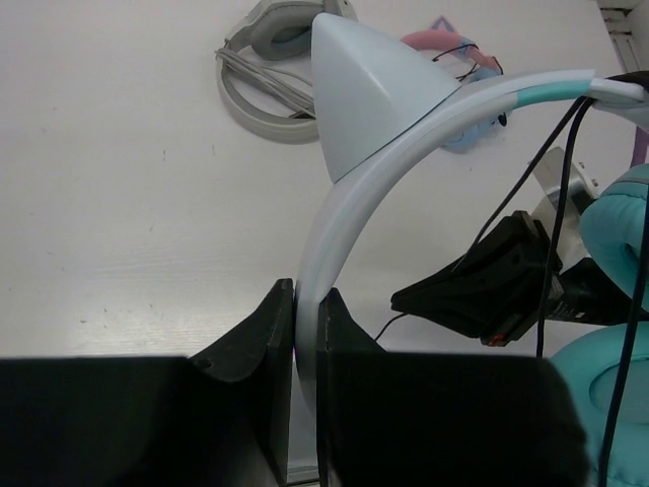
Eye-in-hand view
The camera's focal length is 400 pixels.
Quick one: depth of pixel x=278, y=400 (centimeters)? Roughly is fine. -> Maybe 7 centimeters.
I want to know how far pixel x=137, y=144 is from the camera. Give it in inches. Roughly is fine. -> I'd estimate 21 inches.
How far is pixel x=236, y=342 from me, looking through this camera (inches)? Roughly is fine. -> It's 4 inches away.
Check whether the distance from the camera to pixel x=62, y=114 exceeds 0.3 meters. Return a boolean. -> true
